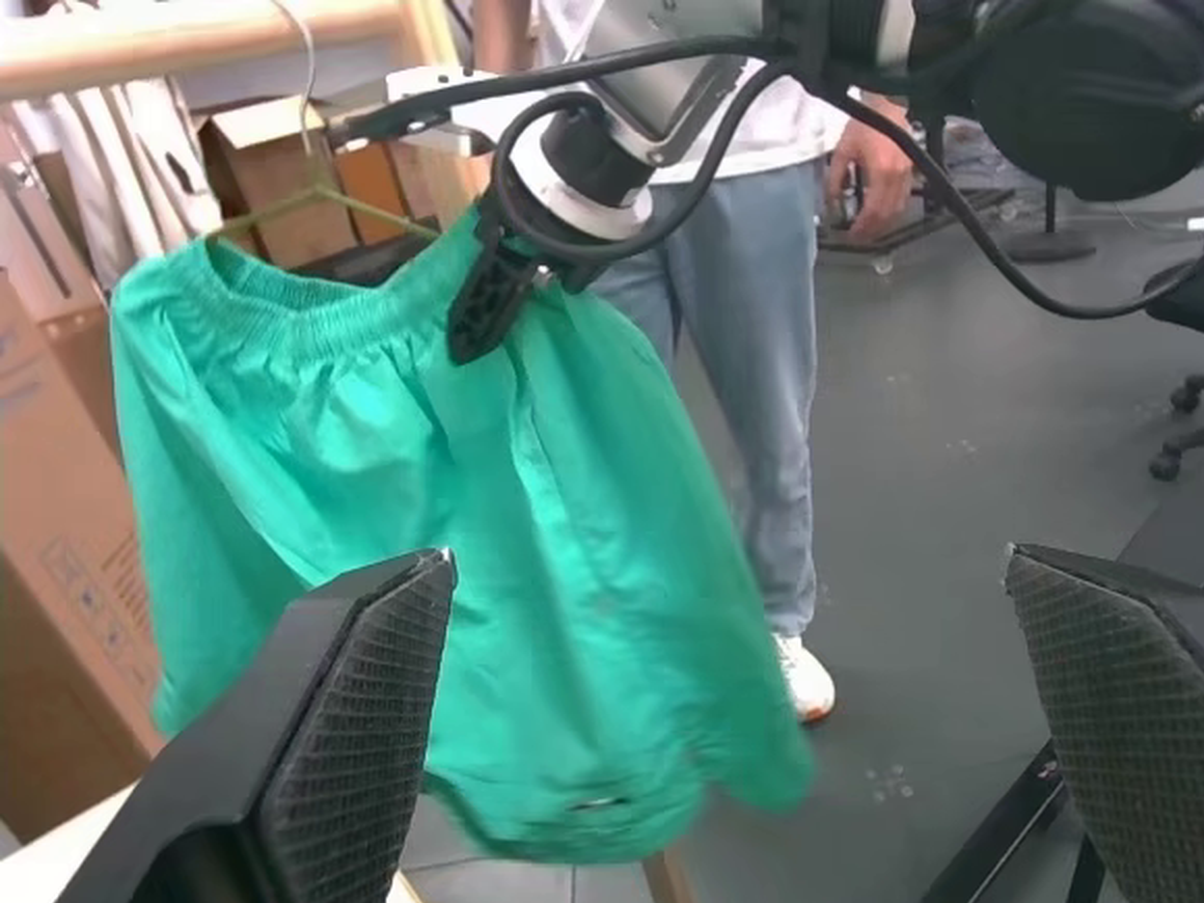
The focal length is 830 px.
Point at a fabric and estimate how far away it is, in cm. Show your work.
Location: (306, 434)
Edges: (423, 251), (495, 853)
Apparent size = sqrt((495 - 423)^2 + (853 - 251)^2) = 606 px
Real size: about 30.7 cm
Depth = focal length * real size / apparent size = 830 * 30.7 / 606 = 42.0 cm
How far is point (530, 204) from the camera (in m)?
0.333
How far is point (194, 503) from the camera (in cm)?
39.1
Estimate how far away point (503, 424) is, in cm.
39.7
